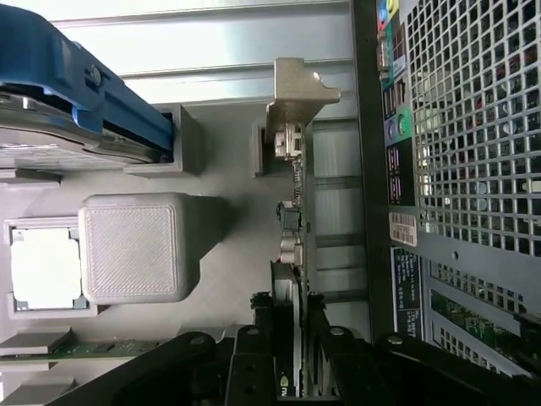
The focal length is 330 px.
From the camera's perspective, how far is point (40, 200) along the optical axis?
8.72 inches

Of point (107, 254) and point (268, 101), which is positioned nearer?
point (107, 254)

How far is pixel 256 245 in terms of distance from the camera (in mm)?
227

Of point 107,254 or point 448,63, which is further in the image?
point 448,63

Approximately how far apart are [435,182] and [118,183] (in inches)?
7.51

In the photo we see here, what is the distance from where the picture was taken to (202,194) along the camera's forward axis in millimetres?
226

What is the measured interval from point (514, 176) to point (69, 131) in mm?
140

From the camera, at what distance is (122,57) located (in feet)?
0.744

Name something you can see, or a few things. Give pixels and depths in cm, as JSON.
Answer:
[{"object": "grey block", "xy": [130, 247], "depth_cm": 8.3}, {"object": "gpu", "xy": [293, 225], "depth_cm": 14.7}]

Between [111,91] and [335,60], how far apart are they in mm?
162

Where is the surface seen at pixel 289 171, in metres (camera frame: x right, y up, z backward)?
(0.013, 0.024, -0.222)

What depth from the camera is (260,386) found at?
0.247ft

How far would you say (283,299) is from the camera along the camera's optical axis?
139 millimetres

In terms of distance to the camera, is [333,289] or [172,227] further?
[333,289]

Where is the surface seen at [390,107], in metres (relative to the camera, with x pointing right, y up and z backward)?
(0.072, 0.059, -0.197)

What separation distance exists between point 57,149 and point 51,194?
0.118m

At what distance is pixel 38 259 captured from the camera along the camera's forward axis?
20.8 centimetres

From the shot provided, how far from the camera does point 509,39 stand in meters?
0.102
